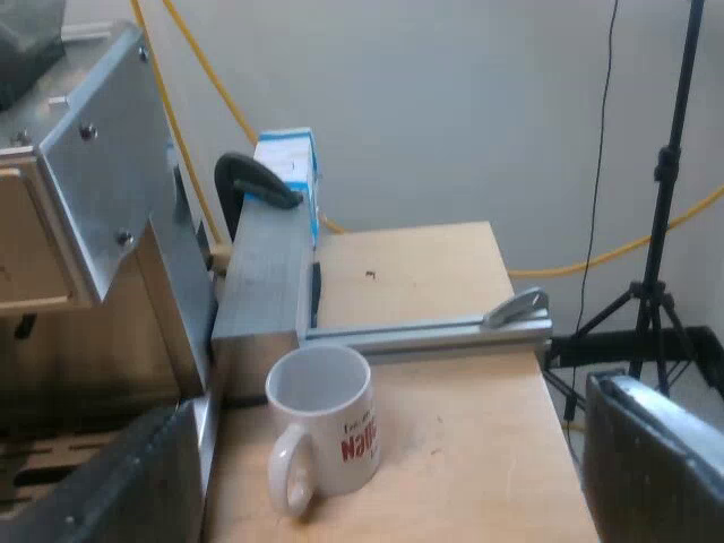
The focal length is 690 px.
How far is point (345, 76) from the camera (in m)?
1.363
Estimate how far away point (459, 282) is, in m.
0.799
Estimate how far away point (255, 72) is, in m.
1.354
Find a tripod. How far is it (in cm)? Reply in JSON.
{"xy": [649, 291], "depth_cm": 129.5}
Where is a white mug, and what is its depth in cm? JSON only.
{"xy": [318, 384], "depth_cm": 57.9}
